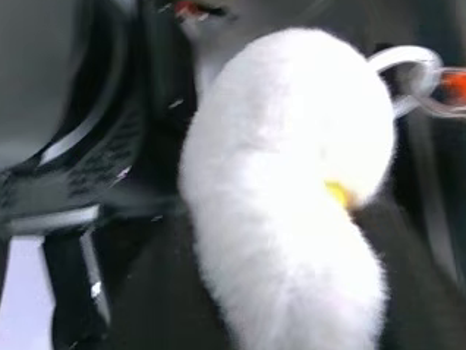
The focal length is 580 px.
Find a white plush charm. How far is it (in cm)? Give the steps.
Pixel: (290, 135)
Edges: (197, 252), (378, 262)
Span in pixels = sqrt((378 - 197)**2 + (262 - 252)**2) = 181 px
True span ~ 2.0 cm
Distance from the camera = focal length * true span / span in pixels = 580 * 2.0 / 181 = 6.4 cm
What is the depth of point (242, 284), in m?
0.062
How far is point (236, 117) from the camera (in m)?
0.073
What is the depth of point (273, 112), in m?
0.071
